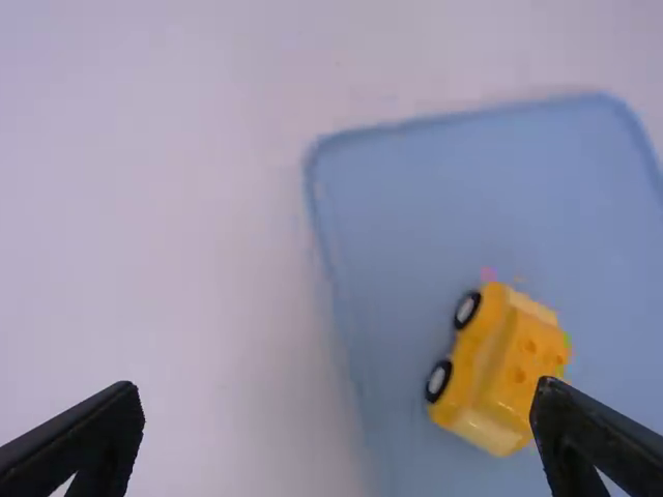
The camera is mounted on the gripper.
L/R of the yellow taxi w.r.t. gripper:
Right
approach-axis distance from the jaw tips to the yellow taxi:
0.083 metres
